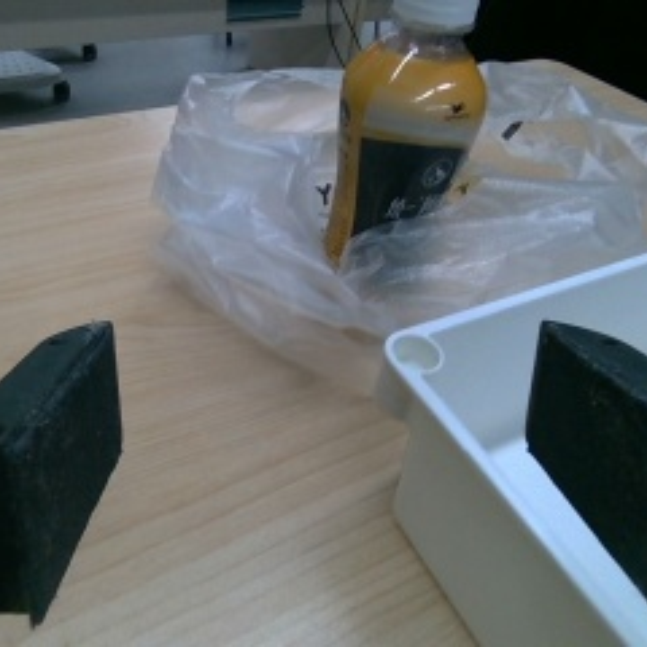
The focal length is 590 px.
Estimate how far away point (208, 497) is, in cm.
23.4
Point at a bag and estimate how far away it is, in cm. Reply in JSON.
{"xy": [260, 214], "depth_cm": 24.4}
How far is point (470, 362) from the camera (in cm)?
21.6
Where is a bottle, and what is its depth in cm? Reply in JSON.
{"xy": [403, 119], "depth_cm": 21.9}
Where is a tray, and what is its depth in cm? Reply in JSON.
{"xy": [637, 311], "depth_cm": 25.4}
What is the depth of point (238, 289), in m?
0.254
